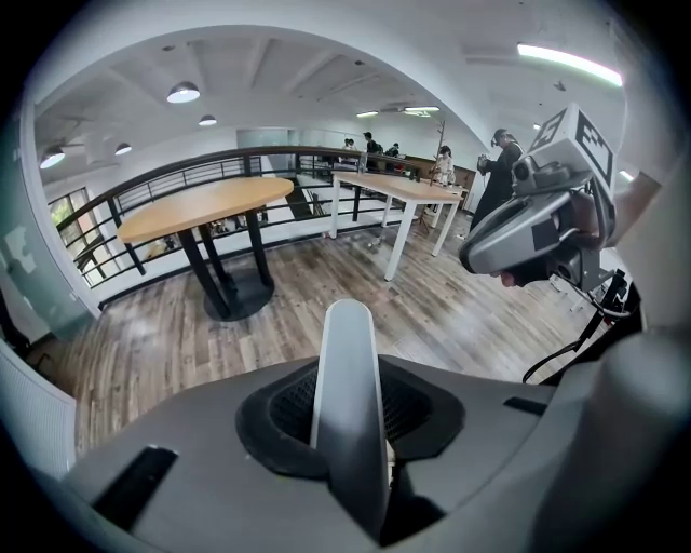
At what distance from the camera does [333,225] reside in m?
1.84

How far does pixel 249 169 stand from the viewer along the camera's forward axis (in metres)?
1.17

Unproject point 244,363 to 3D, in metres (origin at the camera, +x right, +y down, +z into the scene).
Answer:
(-0.562, 0.483, 0.749)

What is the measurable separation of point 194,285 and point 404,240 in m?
1.77

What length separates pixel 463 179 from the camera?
4266mm

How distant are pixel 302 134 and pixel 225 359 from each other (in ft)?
23.77

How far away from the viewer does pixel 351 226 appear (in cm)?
208.9

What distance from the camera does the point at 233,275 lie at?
4.081ft

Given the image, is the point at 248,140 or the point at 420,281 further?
the point at 248,140

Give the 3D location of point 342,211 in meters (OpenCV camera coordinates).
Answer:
(-0.059, -0.983, 2.377)

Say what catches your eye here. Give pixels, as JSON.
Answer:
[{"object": "railing", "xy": [298, 163]}]

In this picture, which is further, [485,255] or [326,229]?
[326,229]

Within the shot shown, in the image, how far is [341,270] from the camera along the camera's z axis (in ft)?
4.79

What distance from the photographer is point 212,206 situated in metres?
0.47

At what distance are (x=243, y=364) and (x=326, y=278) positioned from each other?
870 mm

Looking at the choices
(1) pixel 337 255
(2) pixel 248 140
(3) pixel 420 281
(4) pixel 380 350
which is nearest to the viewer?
(4) pixel 380 350

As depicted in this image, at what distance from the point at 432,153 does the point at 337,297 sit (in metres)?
6.35

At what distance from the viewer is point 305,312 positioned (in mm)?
1070
